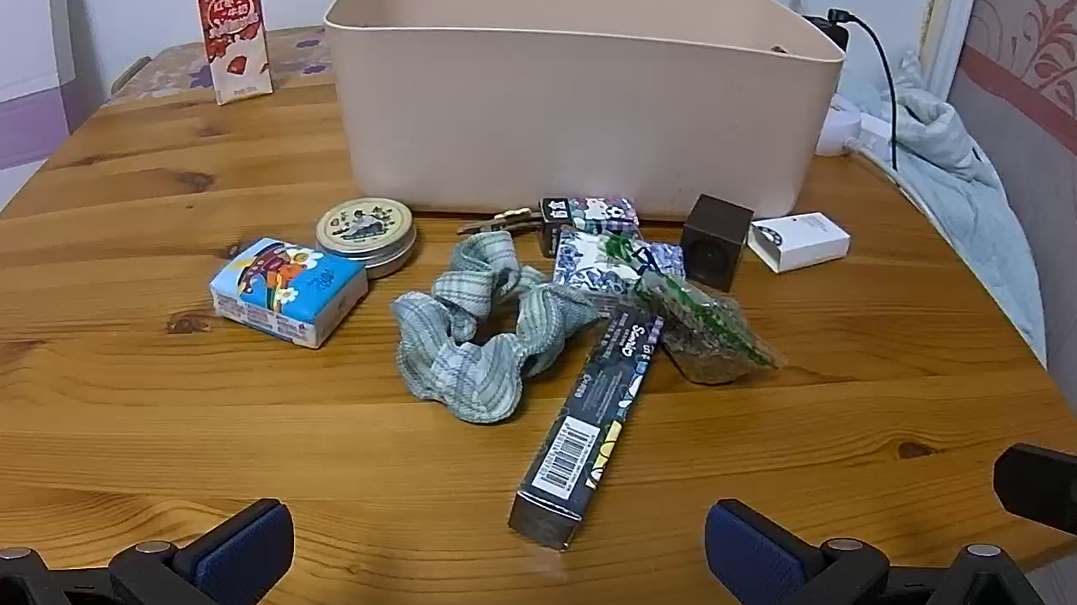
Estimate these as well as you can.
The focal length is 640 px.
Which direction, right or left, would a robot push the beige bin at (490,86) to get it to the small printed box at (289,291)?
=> left
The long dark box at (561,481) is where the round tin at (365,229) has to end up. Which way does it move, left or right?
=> right
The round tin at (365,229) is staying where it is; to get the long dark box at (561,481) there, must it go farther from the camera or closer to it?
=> farther
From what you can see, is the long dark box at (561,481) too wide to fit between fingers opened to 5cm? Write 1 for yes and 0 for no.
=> 0
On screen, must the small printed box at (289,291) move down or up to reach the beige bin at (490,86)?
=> up
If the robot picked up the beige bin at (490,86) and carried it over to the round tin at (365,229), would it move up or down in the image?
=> down
